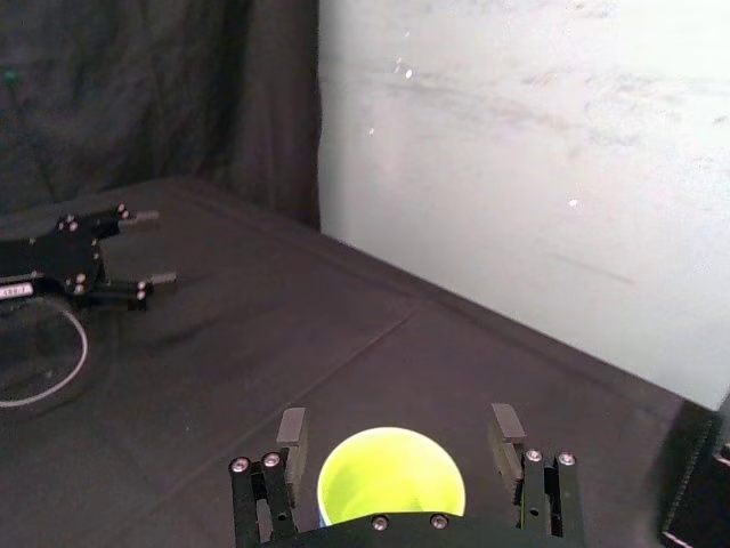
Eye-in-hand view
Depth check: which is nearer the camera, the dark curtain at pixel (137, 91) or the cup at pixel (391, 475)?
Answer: cup
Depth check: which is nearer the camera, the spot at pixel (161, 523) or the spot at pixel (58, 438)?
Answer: spot at pixel (161, 523)
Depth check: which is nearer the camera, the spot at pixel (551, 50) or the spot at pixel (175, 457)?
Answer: spot at pixel (175, 457)
